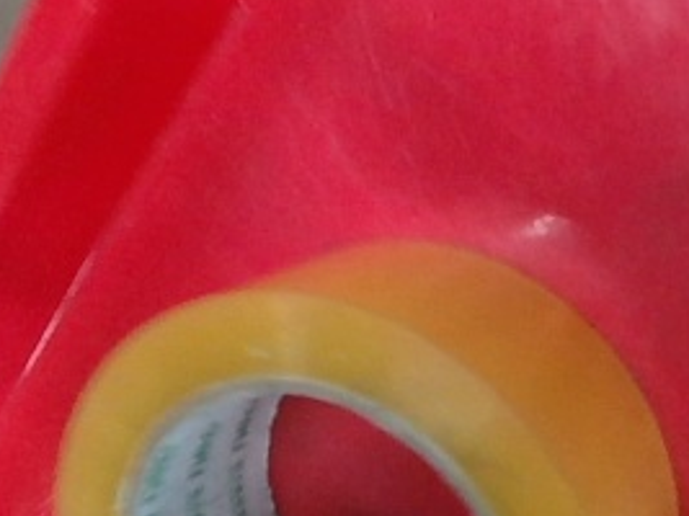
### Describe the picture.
A roll of yellowish tape with a pale, printed inner core rests on a shiny red surface.

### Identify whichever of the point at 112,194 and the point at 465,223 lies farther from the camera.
the point at 112,194

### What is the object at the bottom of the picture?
A roll of tape

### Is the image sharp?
No, the image is somewhat blurry and grainy.

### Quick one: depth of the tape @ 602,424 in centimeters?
approximately 16.7 cm

